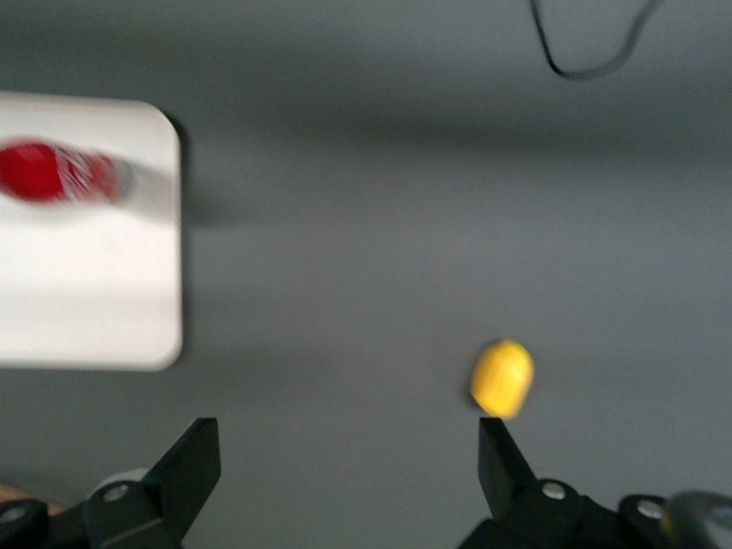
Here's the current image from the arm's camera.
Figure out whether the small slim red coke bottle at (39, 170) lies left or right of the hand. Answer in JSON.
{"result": "left"}
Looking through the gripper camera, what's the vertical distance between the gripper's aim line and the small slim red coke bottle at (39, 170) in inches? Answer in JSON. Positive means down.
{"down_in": -4.2}
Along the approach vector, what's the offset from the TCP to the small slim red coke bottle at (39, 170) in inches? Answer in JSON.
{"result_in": 6.7}
